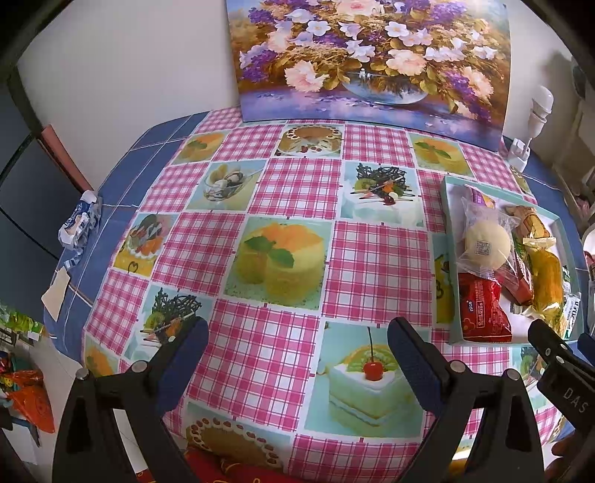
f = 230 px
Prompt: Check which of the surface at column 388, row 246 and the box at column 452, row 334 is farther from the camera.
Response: surface at column 388, row 246

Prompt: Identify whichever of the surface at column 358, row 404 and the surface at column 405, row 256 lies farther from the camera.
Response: surface at column 405, row 256

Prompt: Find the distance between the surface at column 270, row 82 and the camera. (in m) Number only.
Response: 0.374

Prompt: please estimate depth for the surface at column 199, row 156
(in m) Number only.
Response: 0.414

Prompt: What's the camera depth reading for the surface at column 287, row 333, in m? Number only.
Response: 0.228

